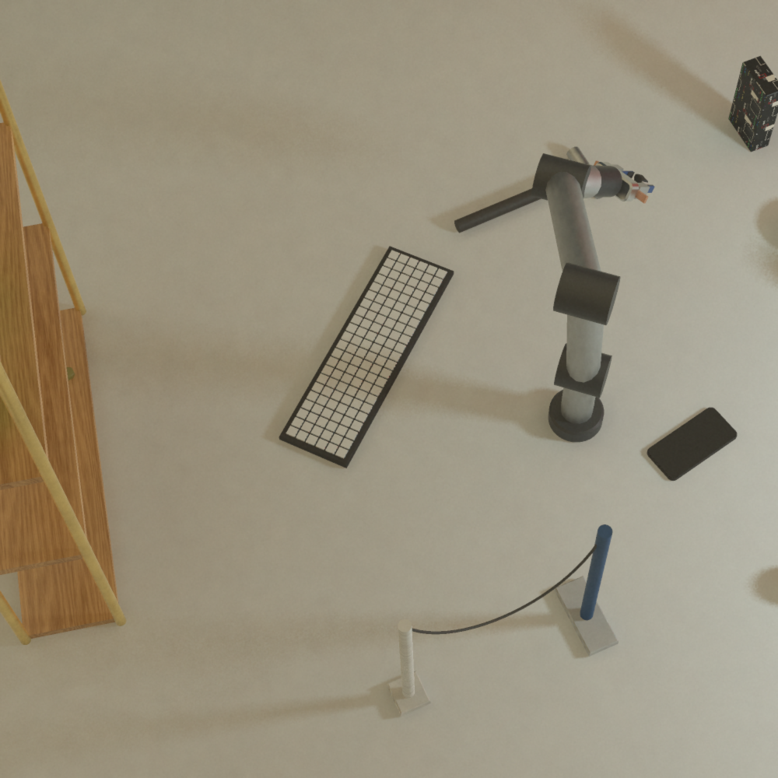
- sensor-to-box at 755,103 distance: 9.6 ft.
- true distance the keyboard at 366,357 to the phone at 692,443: 1.9 ft.
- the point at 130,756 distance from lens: 8.2 ft.
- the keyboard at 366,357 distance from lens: 9.2 ft.
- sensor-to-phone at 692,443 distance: 8.9 ft.
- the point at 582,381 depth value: 8.4 ft.
